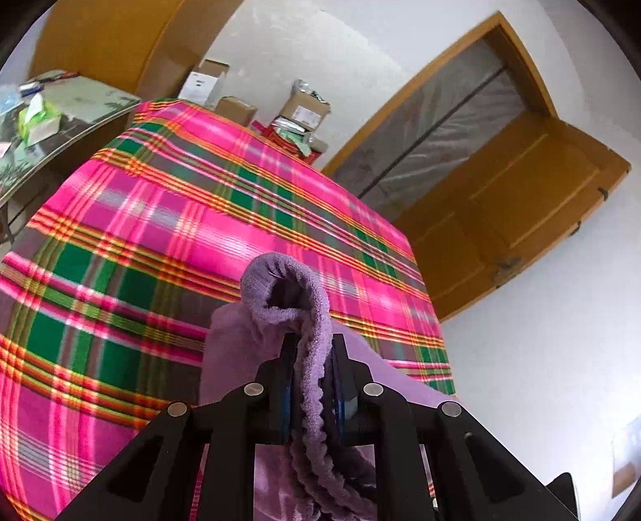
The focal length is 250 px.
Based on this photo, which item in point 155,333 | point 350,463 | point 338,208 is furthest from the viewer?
point 338,208

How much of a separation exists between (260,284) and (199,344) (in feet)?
0.472

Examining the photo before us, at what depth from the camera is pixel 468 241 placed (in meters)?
1.304

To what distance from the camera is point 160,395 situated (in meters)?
0.155

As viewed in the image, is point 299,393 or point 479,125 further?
point 479,125

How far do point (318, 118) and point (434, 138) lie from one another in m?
0.950

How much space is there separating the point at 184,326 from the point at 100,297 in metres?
0.089

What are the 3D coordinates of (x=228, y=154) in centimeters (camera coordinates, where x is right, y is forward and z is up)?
(-16.8, 41.8, 19.8)

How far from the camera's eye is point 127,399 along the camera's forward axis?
13.4 cm

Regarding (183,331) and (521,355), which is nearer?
(183,331)

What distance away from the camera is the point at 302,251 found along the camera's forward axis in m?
0.393

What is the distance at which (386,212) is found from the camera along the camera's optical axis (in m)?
2.031

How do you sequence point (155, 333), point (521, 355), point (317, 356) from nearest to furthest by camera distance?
point (317, 356), point (155, 333), point (521, 355)

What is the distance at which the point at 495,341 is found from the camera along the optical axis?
109.9cm

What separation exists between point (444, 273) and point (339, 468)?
1483mm

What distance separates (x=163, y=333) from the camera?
190 millimetres

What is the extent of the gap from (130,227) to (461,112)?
195.7 cm

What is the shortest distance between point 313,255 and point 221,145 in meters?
0.276

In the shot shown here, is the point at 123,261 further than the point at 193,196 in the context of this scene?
No

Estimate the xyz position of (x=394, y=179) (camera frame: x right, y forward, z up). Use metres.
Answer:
(0.562, 1.811, 0.623)

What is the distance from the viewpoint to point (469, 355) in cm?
120.5

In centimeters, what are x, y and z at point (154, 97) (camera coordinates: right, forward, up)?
(-70.2, 73.9, 71.6)

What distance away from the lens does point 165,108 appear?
14.72 inches
